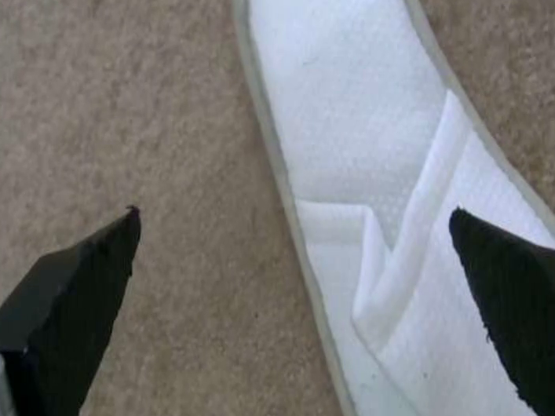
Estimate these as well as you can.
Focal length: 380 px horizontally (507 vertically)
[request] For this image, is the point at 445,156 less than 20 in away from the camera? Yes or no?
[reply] Yes
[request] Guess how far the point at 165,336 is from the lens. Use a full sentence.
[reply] The camera is separated from the point at 165,336 by 206 mm.
